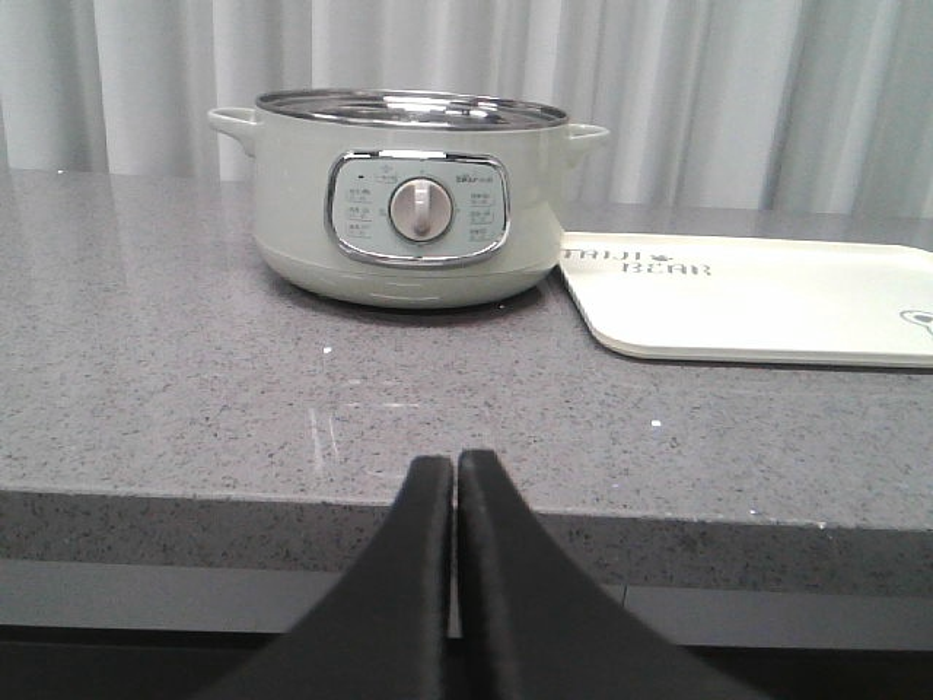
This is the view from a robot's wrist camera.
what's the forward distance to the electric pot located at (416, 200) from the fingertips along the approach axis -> 33.7 cm or so.
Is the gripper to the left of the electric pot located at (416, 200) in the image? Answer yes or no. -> no
